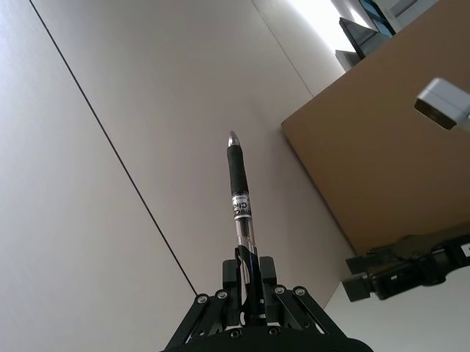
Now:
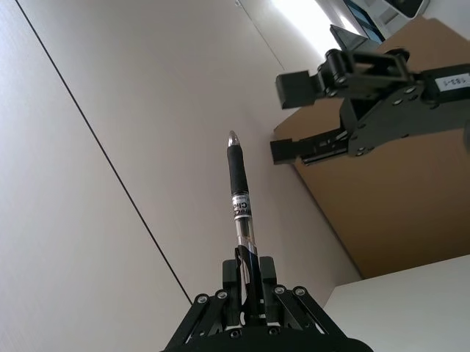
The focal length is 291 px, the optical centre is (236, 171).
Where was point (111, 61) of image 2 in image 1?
[120, 55]
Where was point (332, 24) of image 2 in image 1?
[341, 17]
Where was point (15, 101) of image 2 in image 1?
[26, 95]
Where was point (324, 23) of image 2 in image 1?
[334, 18]
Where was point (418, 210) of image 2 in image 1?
[426, 207]
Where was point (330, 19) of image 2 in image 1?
[339, 11]
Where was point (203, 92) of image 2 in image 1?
[210, 87]
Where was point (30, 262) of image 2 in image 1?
[41, 253]
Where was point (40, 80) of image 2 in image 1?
[50, 74]
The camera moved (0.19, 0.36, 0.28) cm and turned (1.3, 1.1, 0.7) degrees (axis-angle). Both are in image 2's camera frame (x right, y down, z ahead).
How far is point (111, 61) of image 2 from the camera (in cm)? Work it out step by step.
Match in image 1: (120, 55)
Lens distortion: small
Corrected for the turn = (120, 55) rotated by (-1.3, -1.1, -0.7) degrees = (113, 63)
Disparity in x = 113 - 111 = 2 px, too small to triangulate
Depth by eye ~ 66.4 cm
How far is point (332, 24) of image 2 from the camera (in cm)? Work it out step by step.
Match in image 1: (341, 17)
Lens distortion: small
Corrected for the turn = (341, 17) rotated by (-1.3, -1.1, -0.7) degrees = (332, 25)
Disparity in y = 25 - 24 = 1 px, too small to triangulate
Depth by eye ~ 184.8 cm
